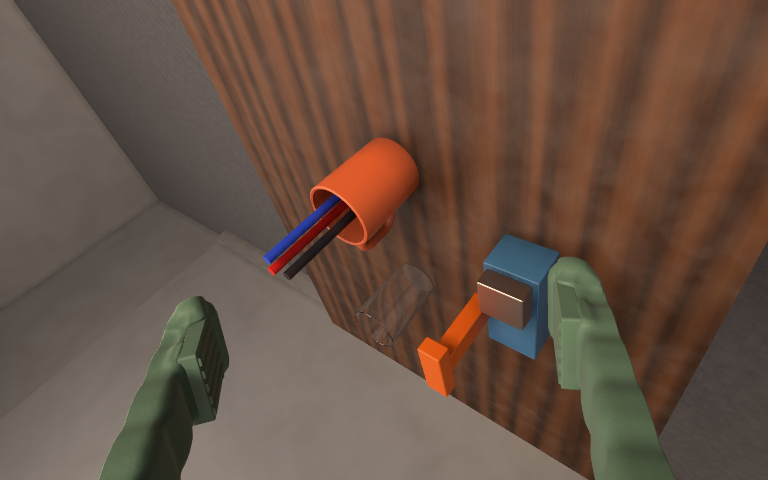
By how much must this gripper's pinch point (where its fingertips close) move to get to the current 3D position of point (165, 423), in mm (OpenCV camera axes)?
(-56, 19, -59)

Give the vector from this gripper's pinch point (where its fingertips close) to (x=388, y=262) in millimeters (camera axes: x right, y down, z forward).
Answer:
(8, 6, 521)

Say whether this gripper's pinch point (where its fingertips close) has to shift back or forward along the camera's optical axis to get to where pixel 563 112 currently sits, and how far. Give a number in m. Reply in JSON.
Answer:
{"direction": "forward", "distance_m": 0.167}

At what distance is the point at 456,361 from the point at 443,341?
27 millimetres

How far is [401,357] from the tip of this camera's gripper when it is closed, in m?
0.81

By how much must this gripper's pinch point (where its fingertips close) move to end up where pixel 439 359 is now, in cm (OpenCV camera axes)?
(5.3, 8.5, 24.8)

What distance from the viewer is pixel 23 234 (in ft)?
13.77

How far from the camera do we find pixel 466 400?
0.88 meters

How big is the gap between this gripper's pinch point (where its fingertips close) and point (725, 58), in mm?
251

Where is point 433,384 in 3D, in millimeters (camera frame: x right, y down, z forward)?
(52, 153, 471)

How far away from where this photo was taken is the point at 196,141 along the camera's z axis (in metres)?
3.11

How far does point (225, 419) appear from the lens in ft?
9.23

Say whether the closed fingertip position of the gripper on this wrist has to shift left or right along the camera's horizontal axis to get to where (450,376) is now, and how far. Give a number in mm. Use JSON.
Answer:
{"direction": "right", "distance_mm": 69}

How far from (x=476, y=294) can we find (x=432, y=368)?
0.331 feet

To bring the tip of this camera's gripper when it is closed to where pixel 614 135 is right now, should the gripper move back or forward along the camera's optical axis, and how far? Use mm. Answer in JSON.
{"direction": "forward", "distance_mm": 153}

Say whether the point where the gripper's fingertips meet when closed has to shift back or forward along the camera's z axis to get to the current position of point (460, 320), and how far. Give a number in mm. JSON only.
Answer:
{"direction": "forward", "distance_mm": 300}

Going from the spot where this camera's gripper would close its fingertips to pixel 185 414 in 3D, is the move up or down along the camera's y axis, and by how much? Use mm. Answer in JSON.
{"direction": "down", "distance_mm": 22}

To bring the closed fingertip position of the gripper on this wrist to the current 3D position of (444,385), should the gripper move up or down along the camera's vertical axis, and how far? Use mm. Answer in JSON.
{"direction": "down", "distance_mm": 120}

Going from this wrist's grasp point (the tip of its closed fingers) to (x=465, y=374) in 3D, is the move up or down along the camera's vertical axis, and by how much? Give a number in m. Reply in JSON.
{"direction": "down", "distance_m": 0.211}
